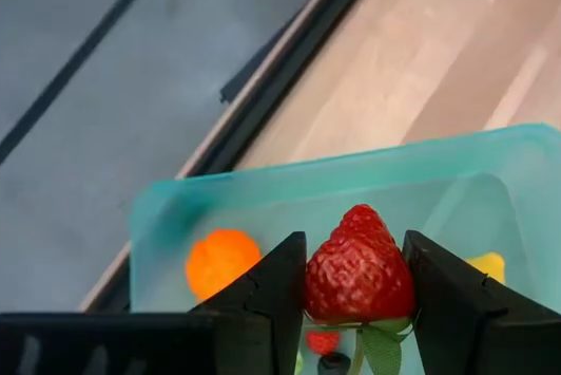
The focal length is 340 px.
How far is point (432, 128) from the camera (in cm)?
26.0
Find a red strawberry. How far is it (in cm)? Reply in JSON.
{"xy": [323, 341], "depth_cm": 21.4}
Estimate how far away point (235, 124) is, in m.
0.254
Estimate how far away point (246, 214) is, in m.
0.261
